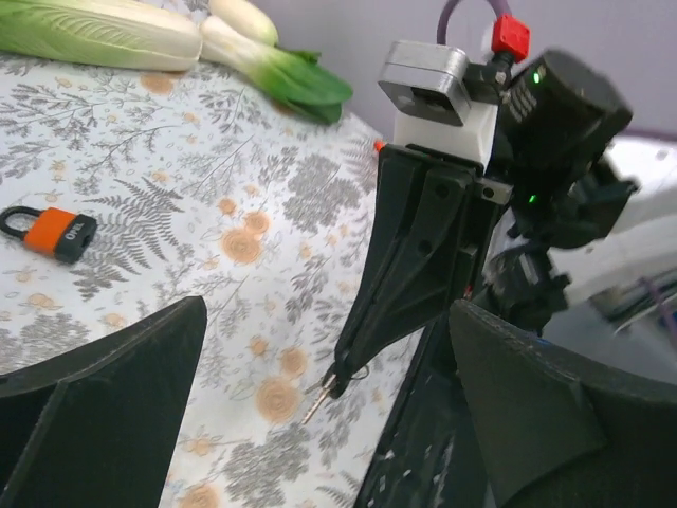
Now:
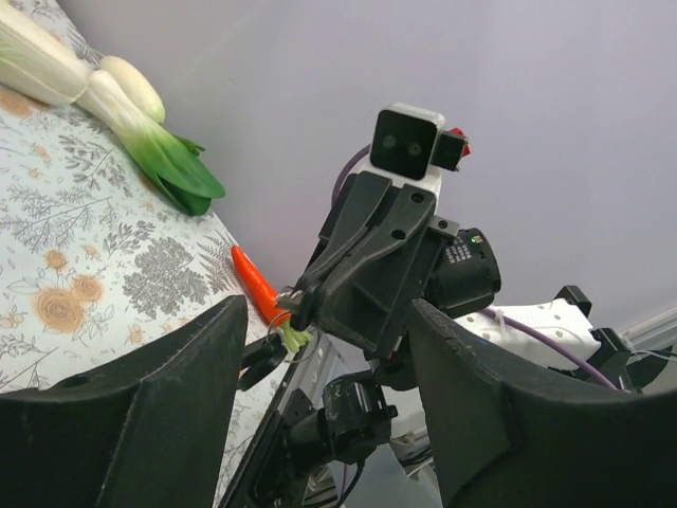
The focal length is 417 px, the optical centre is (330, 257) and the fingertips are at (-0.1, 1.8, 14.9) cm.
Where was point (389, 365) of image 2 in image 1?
[541, 233]
